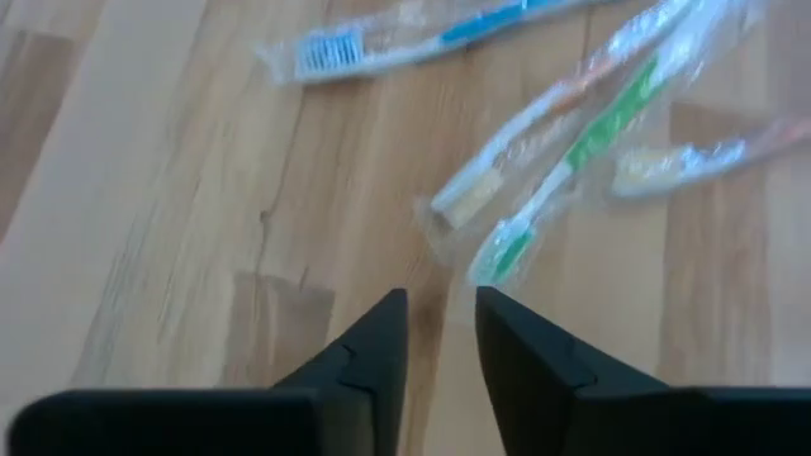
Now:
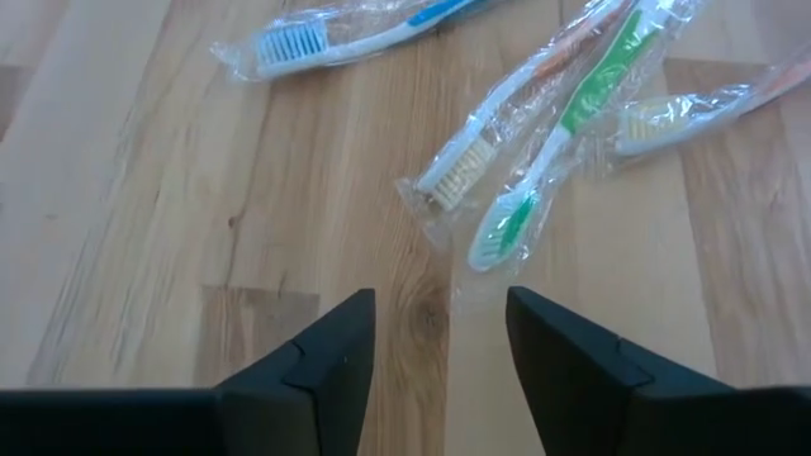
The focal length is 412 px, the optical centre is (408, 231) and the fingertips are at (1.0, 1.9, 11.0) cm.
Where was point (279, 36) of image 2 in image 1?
[319, 45]
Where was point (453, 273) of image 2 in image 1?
[452, 286]
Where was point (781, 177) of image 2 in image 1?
[751, 230]
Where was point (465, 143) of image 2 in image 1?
[477, 173]
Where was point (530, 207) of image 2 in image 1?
[526, 239]
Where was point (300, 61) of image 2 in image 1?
[336, 70]
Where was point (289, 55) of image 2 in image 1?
[326, 63]
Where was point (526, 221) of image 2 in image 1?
[520, 252]
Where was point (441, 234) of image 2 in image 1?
[446, 251]
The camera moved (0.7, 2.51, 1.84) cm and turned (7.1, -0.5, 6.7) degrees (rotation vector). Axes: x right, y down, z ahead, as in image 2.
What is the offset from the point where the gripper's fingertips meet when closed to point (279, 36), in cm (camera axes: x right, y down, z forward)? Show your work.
In image 1: (319, 45)
Lens distortion: small
Without the rotation = (319, 45) rotated by (-7.1, 0.5, -6.7) degrees = (309, 114)
Parallax in y = 114 - 36 = 78 px
Pixels from centre = 114 - 231 = -117 px
Depth = (focal length · move down - pixels from centre · move ahead) / parallax = (412 · 2.51 - (-117) · 1.84) / 78 = (1034.12 - (-215.28)) / 78 = 1249.4 / 78 = 16.0 cm
Right of the camera = (x - centre x) · depth / focal length = (279 - 408) · 16.0 / 412 = -5.0 cm
Down from the camera = (y - centre y) · depth / focal length = (36 - 231) · 16.0 / 412 = -7.6 cm
From the fingertips = (right, down, depth) - fingertips = (-5.0, -7.6, 16.0) - (1.0, 1.9, 11.0) = (-6.0, -9.5, 5.0) cm
Would the fingertips close on that exact spot? no
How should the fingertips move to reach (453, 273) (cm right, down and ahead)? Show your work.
In image 1: (452, 286)
Lens distortion: small
Without the rotation = (452, 286) rotated by (-7.1, 0.5, -6.7) degrees = (466, 333)
Parallax in y = 333 - 273 = 60 px
Pixels from centre = 333 - 231 = 102 px
Depth = (focal length · move down - pixels from centre · move ahead) / parallax = (412 · 2.51 - 102 · 1.84) / 60 = (1034.12 - 187.68) / 60 = 846.44 / 60 = 14.1 cm
Right of the camera = (x - centre x) · depth / focal length = (453 - 408) · 14.1 / 412 = 1.5 cm
Down from the camera = (y - centre y) · depth / focal length = (273 - 231) · 14.1 / 412 = 1.4 cm
From the fingertips = (right, down, depth) - fingertips = (1.5, 1.4, 14.1) - (1.0, 1.9, 11.0) = (0.5, -0.5, 3.1) cm
Would the fingertips close on that exact spot? no
